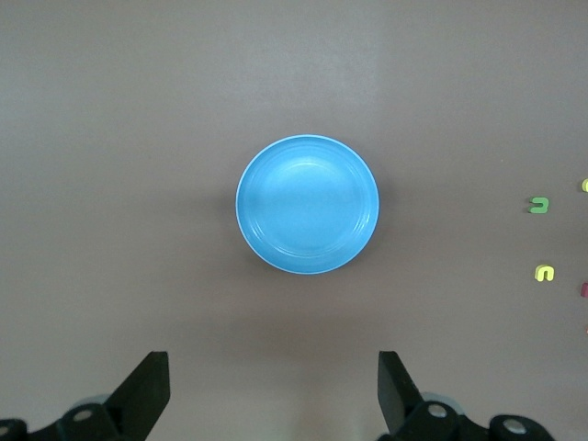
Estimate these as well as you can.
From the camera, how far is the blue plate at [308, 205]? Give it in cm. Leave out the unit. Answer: 51
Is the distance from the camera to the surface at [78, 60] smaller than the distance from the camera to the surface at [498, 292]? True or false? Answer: true
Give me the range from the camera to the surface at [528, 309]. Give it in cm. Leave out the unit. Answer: 56
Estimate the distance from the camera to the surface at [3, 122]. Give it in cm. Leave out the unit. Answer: 49
